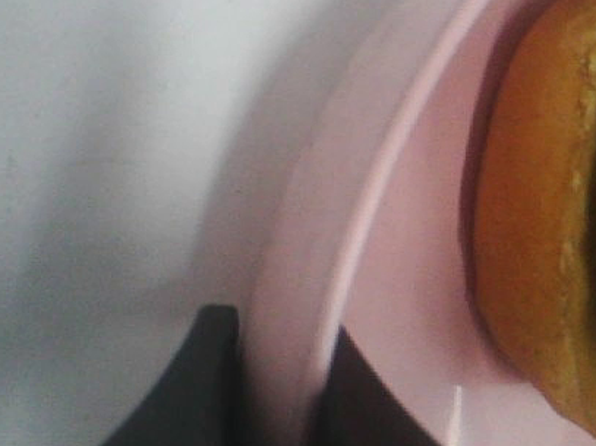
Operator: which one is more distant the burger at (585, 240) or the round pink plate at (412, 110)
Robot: The burger
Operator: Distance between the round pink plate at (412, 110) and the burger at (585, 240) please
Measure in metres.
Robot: 0.054 m
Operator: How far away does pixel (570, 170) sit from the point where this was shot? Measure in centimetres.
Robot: 13.3 cm
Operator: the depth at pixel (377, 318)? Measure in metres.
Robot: 0.138 m
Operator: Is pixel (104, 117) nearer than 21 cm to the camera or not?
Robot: Yes
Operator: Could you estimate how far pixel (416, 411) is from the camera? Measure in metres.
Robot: 0.151 m
